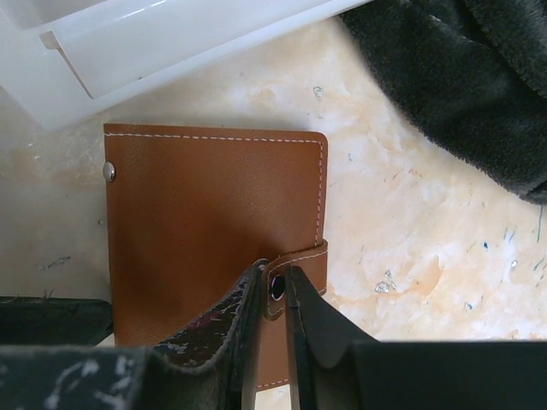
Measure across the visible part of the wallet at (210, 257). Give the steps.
Physical size ≈ 8.1 cm
Edge pixels: (109, 254), (326, 261)
Size in pixels = √((326 - 109)² + (261 - 254)²) = 217 px
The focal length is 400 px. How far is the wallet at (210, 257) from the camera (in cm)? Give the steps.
Depth = focal length · physical size / size in pixels = 400 · 8.1 / 217 = 14.9 cm
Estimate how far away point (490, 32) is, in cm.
12.5
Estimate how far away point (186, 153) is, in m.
0.14
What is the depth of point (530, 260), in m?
0.22
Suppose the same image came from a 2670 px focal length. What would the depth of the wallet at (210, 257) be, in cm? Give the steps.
Depth = focal length · physical size / size in pixels = 2670 · 8.1 / 217 = 99.7 cm
